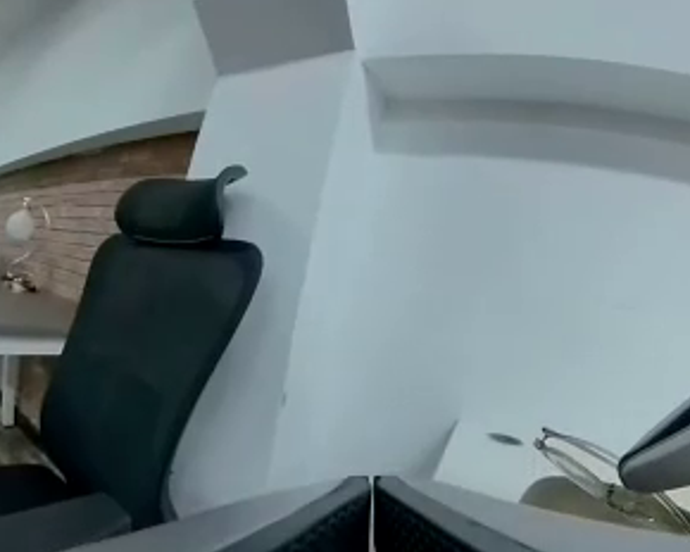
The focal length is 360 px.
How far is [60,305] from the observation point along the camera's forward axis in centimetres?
115.3

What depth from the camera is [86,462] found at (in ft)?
1.82

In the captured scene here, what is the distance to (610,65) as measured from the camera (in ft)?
1.75

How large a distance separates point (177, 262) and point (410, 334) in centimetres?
49.6

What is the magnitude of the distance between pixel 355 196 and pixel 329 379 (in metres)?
0.42

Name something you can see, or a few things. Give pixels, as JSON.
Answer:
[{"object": "glasses", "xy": [572, 453]}]

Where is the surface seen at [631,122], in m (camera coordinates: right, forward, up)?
(0.616, 0.620, 0.345)

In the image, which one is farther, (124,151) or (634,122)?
(124,151)

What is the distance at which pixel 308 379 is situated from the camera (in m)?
0.71

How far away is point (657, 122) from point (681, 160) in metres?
0.10

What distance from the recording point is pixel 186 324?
0.57 metres

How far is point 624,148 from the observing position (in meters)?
0.62

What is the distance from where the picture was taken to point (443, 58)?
0.67m

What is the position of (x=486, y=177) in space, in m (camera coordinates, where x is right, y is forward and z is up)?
(0.307, 0.740, 0.219)

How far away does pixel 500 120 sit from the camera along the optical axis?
2.435ft

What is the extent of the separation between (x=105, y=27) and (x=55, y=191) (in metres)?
0.88

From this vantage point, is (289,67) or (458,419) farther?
(289,67)
